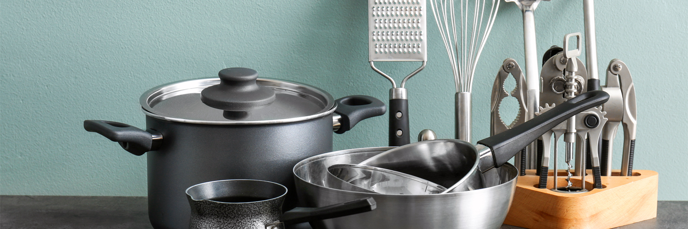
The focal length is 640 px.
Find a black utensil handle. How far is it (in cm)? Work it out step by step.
Location: (539, 127)
Endpoints: (492, 151), (605, 92)
Size in pixels = √((605 - 492)² + (151 - 92)²) = 127 px
Real size ≈ 13.8 cm
Depth = focal length × real size / size in pixels = 640 × 13.8 / 127 = 69.5 cm
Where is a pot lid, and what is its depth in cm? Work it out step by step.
Location: (236, 100)
Endpoints: (140, 100), (334, 101)
Size in pixels = √((334 - 140)² + (101 - 100)²) = 194 px
Real size ≈ 22.4 cm
Depth = focal length × real size / size in pixels = 640 × 22.4 / 194 = 73.9 cm
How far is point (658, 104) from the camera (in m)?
0.941
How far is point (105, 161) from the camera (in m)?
0.983
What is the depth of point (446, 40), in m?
0.912
